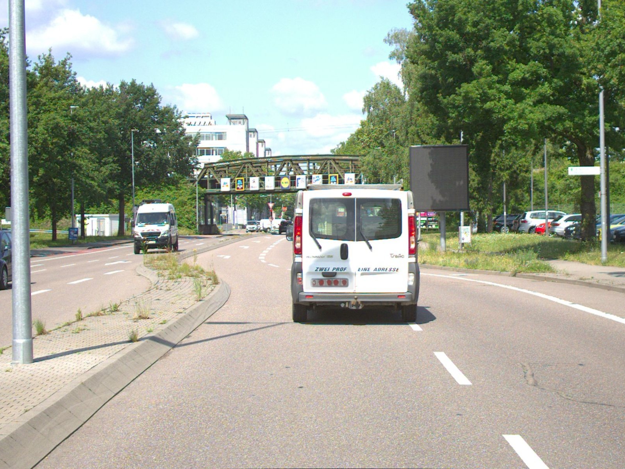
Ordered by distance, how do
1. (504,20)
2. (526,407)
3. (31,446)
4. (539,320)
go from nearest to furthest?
1. (31,446)
2. (526,407)
3. (539,320)
4. (504,20)

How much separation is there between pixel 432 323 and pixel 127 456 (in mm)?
11644

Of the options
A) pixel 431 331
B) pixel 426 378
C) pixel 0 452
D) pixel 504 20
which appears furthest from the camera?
pixel 504 20

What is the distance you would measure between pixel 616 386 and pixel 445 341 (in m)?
4.66

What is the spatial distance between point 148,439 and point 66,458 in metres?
0.88

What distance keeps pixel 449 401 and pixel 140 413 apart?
2.64m

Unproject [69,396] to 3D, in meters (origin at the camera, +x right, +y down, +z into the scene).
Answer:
(-1.84, 1.22, 10.16)

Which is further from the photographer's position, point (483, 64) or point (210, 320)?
point (483, 64)

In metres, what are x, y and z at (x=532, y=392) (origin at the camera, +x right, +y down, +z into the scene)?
(1.97, 1.41, 11.97)

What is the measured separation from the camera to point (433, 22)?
5024cm

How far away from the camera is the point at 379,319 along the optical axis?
20745mm

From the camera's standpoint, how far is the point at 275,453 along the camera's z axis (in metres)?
8.82

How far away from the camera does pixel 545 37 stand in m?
47.8

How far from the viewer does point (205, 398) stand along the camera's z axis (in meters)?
11.3

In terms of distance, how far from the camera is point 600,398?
38.3 ft

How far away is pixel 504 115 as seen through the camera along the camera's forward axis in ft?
162

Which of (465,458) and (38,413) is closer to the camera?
(465,458)

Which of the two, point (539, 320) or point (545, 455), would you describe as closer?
point (545, 455)

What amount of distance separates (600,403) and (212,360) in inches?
190

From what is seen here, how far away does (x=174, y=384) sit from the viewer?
1237 centimetres

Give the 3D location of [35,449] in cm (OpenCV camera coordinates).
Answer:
(-171, 132, 830)

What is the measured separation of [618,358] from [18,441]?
8632 mm

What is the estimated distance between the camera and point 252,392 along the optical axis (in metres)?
11.8
